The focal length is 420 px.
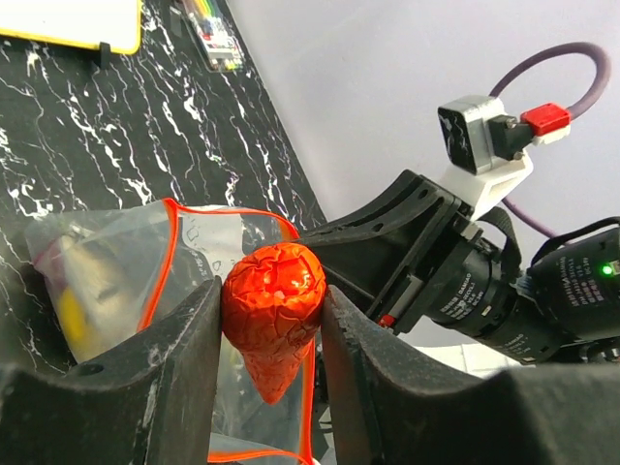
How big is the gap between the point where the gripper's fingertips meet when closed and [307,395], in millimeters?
152

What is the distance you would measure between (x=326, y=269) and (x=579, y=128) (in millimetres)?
598

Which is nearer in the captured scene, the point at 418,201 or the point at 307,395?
the point at 418,201

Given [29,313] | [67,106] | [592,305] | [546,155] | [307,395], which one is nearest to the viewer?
[592,305]

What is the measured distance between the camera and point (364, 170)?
0.837 meters

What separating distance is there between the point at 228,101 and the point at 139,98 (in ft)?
0.625

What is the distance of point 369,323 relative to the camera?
10.3 cm

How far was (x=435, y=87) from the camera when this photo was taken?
29.20 inches

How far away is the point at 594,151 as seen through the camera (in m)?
0.667

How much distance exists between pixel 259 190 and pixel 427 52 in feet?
1.222

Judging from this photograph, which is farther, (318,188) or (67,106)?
(318,188)

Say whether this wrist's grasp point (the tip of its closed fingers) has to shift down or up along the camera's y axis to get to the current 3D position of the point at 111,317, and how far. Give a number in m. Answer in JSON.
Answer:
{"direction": "down", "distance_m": 0.045}

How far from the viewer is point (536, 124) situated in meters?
0.233

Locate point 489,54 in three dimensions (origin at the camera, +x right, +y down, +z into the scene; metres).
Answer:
(0.287, -0.286, 0.694)

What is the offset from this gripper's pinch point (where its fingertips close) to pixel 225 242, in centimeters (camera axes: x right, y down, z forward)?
(-3.9, -1.4, 10.7)

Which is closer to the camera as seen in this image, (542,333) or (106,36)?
(542,333)

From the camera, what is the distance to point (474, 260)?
263 mm

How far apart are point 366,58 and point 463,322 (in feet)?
2.066

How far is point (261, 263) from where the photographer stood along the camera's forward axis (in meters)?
0.136

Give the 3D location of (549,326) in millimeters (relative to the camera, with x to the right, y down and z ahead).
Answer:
(154, 61, 280)

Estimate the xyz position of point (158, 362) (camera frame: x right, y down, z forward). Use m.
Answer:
(-0.028, 0.024, 0.075)

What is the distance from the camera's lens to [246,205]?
0.667m

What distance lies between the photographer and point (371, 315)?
0.858 feet

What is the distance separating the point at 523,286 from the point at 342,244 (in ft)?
0.381

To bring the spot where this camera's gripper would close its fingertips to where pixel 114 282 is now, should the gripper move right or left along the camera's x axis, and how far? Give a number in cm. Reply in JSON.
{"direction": "left", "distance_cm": 13.7}

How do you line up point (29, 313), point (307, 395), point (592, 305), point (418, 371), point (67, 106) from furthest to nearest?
point (67, 106)
point (29, 313)
point (307, 395)
point (592, 305)
point (418, 371)
